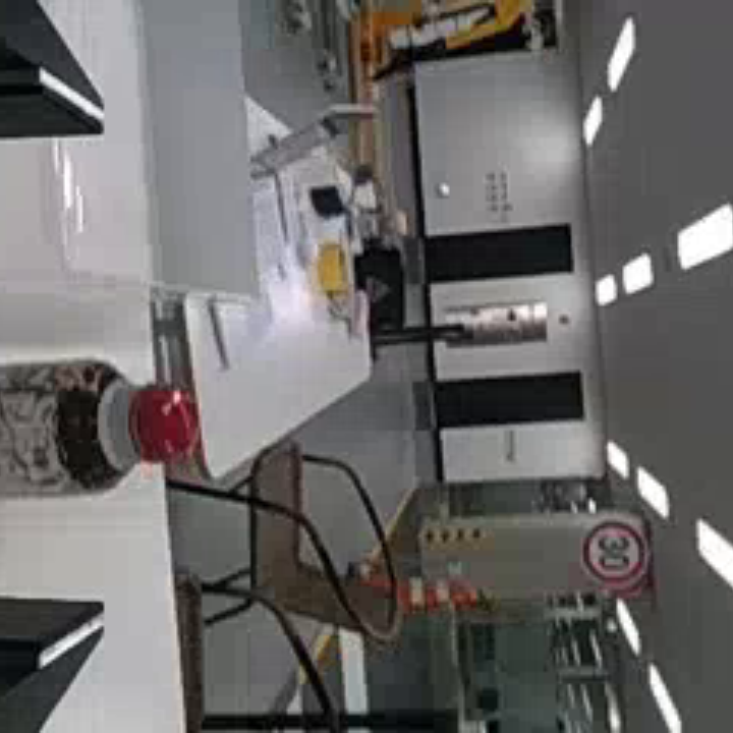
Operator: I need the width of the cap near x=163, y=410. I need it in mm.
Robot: 29 mm.
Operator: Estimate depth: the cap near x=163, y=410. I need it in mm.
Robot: 311 mm.
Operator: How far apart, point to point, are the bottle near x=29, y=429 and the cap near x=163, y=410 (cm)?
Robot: 5.7 cm.
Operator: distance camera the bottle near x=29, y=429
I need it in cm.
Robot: 29.4 cm.
